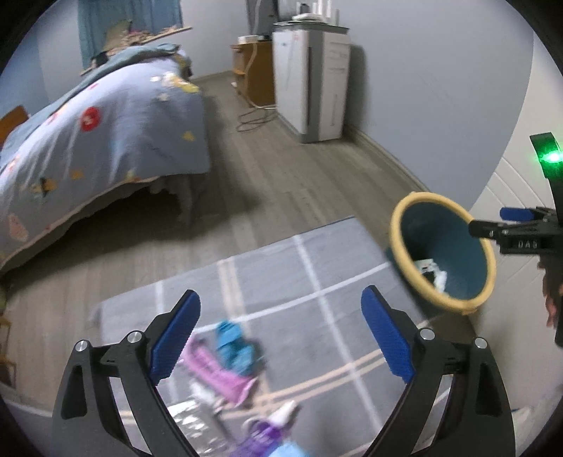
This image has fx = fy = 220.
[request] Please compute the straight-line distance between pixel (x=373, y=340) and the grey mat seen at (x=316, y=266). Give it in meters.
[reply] Approximately 0.143 m
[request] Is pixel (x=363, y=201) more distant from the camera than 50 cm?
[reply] Yes
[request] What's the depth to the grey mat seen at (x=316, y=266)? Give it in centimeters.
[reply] Approximately 33.2 cm
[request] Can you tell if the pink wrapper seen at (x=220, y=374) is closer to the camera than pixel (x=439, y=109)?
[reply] Yes
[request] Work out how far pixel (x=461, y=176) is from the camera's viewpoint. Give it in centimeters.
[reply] Approximately 50.9 cm
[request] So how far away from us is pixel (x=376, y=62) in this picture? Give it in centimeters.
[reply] Approximately 63.1 cm
